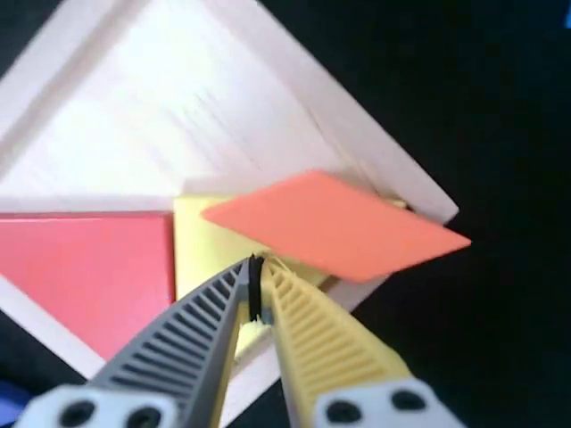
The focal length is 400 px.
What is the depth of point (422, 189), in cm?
12.3
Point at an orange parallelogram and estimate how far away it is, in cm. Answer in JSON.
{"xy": [335, 227], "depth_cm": 12.4}
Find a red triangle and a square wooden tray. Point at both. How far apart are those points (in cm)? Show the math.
Red triangle: at (81, 277), depth ≈ 12.7 cm
Square wooden tray: at (357, 134), depth ≈ 12.0 cm
Gap in the image plane ≈ 9.5 cm
Depth gap = 12.7 − 12.0 = 0.7 cm
Total distance = √(gap in the image plane² + depth gap²) = √(9.5² + 0.7²) = 9.5 cm
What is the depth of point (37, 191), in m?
0.126
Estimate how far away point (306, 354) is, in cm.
8.8
